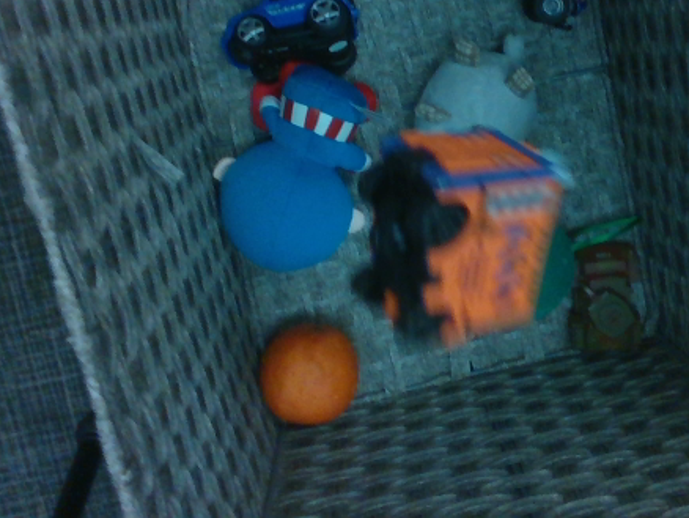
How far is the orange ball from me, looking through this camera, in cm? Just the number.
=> 42.8
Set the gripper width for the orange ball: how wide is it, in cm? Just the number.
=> 4.6
